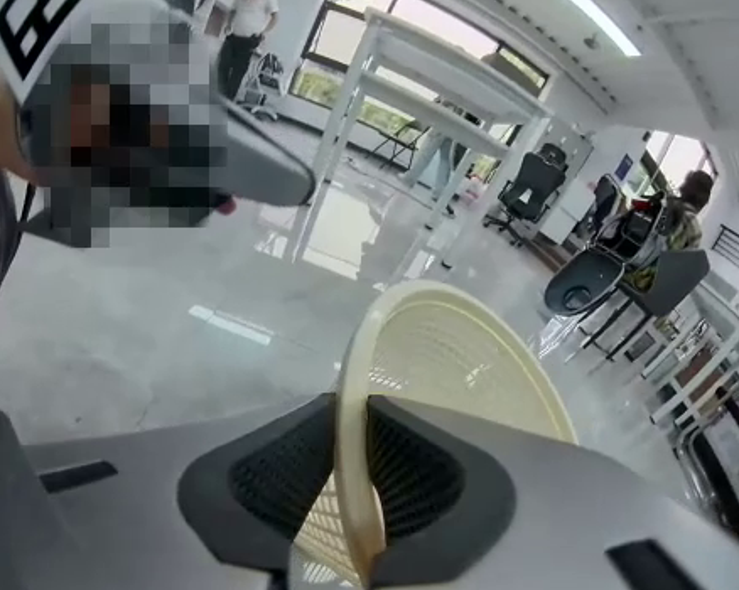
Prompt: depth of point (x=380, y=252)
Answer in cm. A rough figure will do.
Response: Its depth is about 95cm.

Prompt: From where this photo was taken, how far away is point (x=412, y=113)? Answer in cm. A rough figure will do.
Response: Approximately 93cm.

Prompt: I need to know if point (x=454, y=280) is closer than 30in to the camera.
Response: No.

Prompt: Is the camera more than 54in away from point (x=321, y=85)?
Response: Yes.

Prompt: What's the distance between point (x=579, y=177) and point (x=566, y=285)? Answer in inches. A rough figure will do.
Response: Somewhere around 132in.

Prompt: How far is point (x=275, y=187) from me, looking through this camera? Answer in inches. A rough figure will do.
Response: The camera is 5in from point (x=275, y=187).

